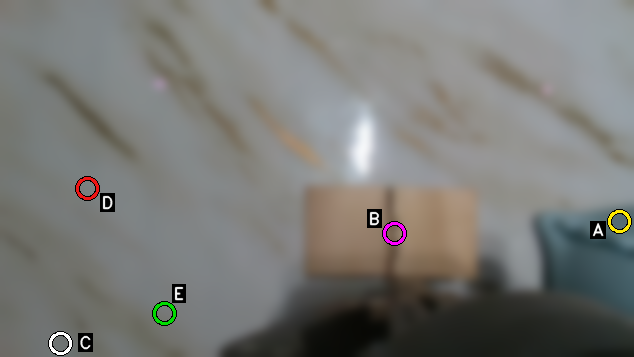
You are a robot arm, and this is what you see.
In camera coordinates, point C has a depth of 30.4 cm.
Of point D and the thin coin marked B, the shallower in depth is the thin coin marked B.
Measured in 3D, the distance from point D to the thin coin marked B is 20.4 cm.
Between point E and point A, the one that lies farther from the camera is point E.
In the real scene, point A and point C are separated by 34.5 cm, point to point.
